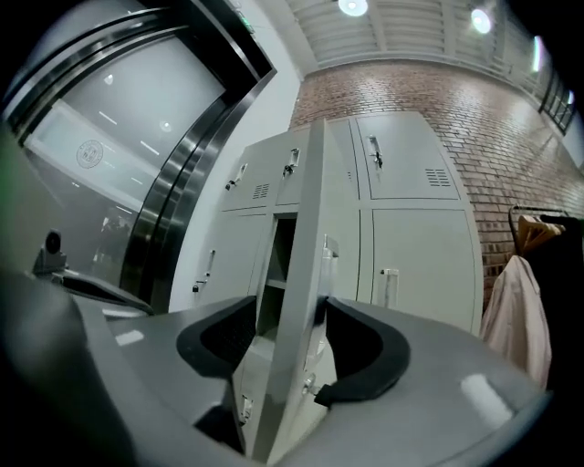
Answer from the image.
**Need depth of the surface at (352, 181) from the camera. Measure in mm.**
roughly 365 millimetres

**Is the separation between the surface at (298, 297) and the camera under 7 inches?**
yes

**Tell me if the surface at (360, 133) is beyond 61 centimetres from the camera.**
no

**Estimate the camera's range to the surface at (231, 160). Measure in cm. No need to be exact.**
roughly 67 centimetres

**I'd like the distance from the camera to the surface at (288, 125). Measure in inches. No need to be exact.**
roughly 53 inches

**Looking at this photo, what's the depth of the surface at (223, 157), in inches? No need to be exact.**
roughly 24 inches

